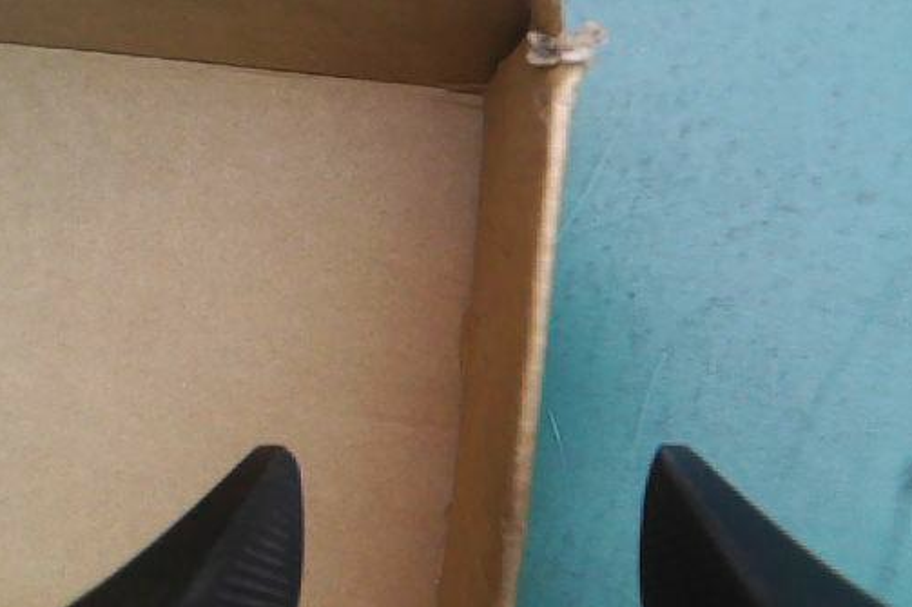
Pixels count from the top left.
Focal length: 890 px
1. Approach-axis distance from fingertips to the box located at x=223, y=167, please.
0.138m
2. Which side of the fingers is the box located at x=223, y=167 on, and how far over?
left by 0.066m
